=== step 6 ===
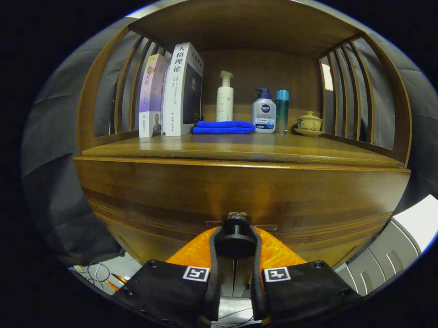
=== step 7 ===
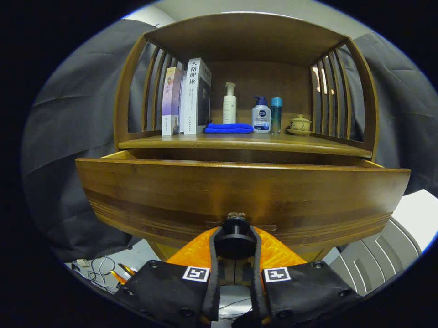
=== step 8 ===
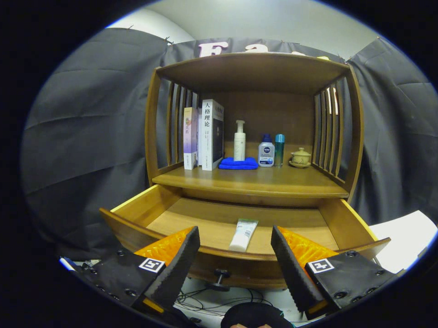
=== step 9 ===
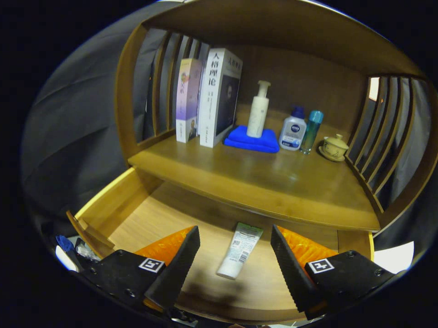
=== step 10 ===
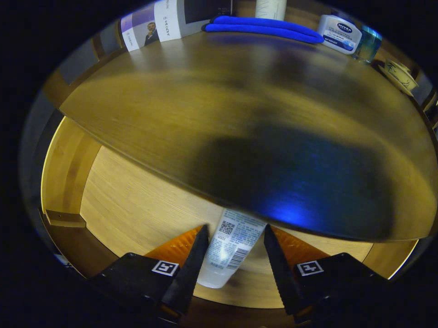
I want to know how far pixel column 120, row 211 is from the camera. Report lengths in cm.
approx. 15.9 centimetres
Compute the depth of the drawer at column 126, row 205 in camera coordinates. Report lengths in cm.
approx. 15.9 centimetres
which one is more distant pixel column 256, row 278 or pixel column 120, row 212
pixel column 120, row 212
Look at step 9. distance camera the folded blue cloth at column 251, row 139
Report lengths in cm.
approx. 34.7 centimetres
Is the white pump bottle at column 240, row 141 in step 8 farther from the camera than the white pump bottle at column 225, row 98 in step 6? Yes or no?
yes
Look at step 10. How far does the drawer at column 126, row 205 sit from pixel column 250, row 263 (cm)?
approx. 16.8 centimetres
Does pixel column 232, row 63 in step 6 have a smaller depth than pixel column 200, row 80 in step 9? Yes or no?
no
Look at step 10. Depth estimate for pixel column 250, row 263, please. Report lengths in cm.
approx. 12.3 centimetres
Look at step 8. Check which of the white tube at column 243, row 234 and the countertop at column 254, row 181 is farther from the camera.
the countertop
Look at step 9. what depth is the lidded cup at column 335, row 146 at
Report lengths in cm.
approx. 31.0 centimetres
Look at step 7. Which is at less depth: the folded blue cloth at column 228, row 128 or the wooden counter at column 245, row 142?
the wooden counter
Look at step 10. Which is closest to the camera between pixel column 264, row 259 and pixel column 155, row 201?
pixel column 264, row 259
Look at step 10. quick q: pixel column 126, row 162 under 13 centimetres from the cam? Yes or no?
no
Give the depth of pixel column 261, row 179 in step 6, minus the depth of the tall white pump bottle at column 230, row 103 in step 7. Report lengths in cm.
-31.4 centimetres
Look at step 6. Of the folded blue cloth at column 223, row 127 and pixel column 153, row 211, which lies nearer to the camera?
pixel column 153, row 211
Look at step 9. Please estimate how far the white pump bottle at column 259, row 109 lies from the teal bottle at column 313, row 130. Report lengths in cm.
approx. 15.3 centimetres
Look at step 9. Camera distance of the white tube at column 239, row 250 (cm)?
approx. 21.6 centimetres
